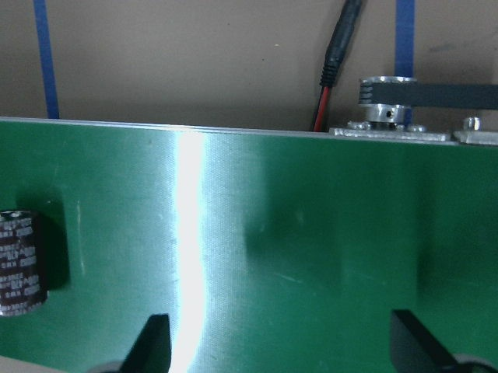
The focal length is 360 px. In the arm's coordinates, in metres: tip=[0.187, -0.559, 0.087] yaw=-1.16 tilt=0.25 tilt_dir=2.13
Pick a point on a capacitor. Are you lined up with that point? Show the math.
Capacitor: at (23, 287)
Spot straight below the gripper: (285, 298)
Error right in the image ≈ -0.139 m
Error up in the image ≈ 0.003 m
Image right, in the arm's axes = (cos(yaw), sin(yaw)) = (cos(-1.16), sin(-1.16)) = (0.399, -0.917)
Image up, in the arm's axes = (-sin(yaw), cos(yaw)) = (0.917, 0.399)
Move = error right × image right + error up × image up = -0.139 × (0.399, -0.917) + 0.003 × (0.917, 0.399) = (-0.053, 0.129) m
New position = tip + move = (0.187, -0.559) + (-0.053, 0.129) = (0.134, -0.430) m
Length of the move = √((-0.053)² + 0.129²) = 0.139 m
Lined up (within 0.02 m)? 0.139 ≥ 0.02, so no
